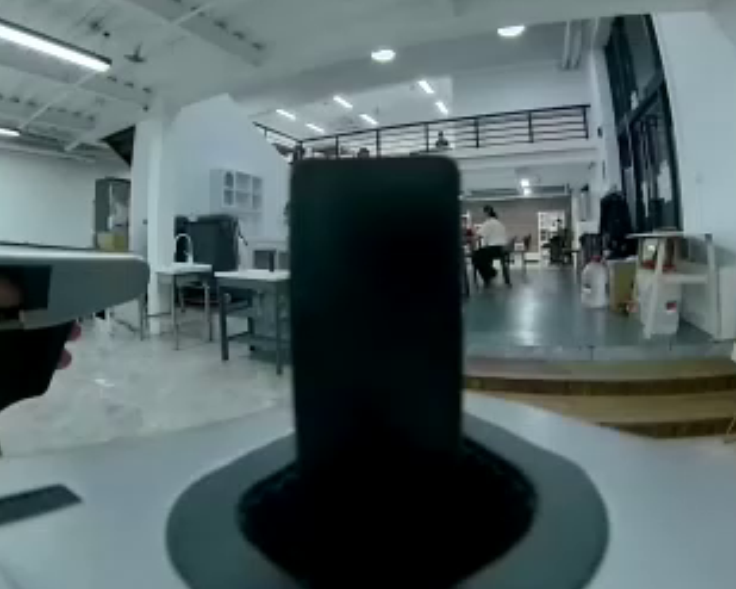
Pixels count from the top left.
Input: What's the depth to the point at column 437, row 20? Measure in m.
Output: 2.15
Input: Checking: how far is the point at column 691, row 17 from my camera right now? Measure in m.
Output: 1.66
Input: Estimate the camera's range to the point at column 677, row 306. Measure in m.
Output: 2.17
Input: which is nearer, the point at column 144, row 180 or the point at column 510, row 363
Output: point at column 510, row 363
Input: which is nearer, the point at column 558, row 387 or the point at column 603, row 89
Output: point at column 558, row 387
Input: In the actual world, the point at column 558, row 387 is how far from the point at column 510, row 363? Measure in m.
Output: 0.39
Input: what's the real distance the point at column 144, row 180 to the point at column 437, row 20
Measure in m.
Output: 3.90
